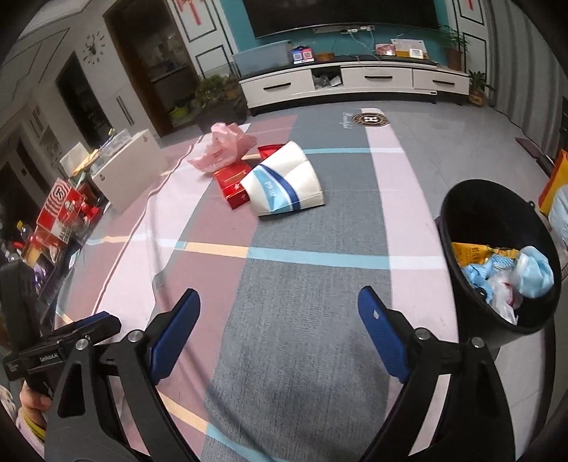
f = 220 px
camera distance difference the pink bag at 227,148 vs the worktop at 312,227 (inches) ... 2.5
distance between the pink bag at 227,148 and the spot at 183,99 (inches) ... 137.1
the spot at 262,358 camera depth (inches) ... 6.7
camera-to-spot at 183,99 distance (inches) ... 109.3
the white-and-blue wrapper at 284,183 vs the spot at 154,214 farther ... spot at 154,214
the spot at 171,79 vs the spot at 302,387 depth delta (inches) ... 90.7
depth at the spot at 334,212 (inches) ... 10.2
